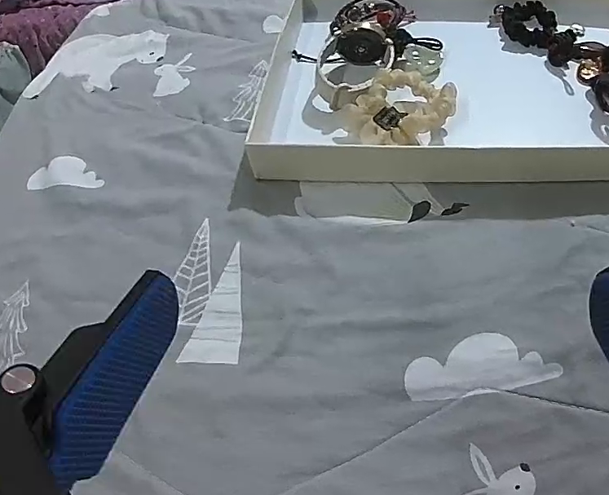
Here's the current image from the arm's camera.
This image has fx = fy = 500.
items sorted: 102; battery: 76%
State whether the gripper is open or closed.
Open
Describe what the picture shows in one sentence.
A gripper with blue pads is held over grey fabric printed with white animals, trees and clouds, near a shallow white box holding a watch, hair ties and other small accessories.
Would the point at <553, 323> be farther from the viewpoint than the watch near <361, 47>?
No
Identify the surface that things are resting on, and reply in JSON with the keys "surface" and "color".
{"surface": "patterned fabric", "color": "grey"}
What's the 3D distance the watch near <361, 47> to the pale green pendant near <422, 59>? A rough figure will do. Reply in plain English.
Roughly 2 inches in a straight line.
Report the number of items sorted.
102 items
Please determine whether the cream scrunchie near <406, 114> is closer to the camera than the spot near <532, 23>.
Yes
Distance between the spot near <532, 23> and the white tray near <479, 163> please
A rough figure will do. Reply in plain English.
Estimated: 9 inches.
